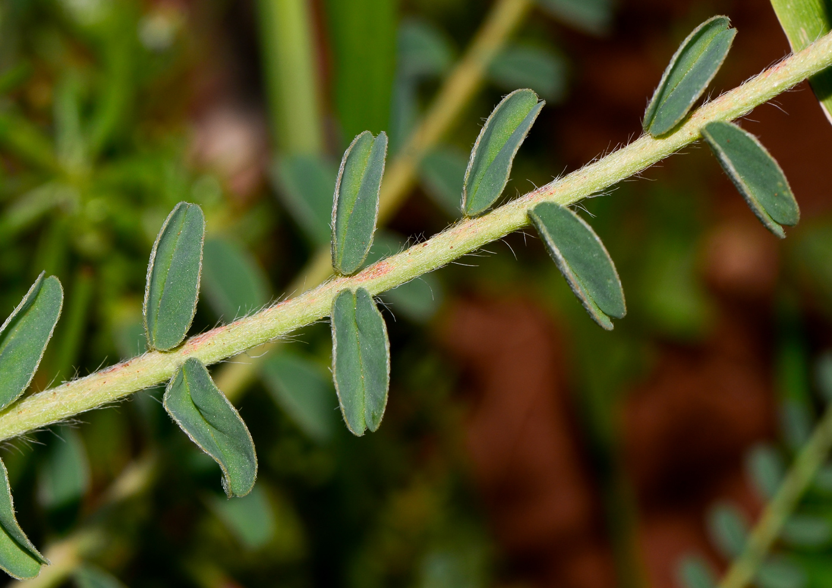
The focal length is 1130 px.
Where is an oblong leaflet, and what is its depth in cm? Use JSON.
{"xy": [175, 277], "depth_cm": 7.7}
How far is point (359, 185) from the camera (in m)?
0.077
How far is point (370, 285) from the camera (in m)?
0.073
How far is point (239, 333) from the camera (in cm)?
7.1
